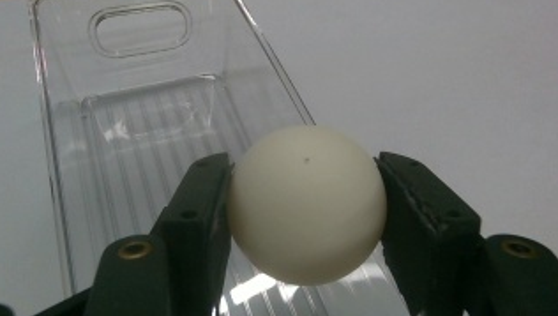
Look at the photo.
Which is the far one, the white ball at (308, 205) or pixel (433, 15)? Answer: Pixel (433, 15)
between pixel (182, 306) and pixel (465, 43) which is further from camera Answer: Pixel (465, 43)
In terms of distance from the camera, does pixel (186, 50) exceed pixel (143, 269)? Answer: Yes
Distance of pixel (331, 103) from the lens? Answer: 26.2cm
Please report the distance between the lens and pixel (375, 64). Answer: 29.1cm
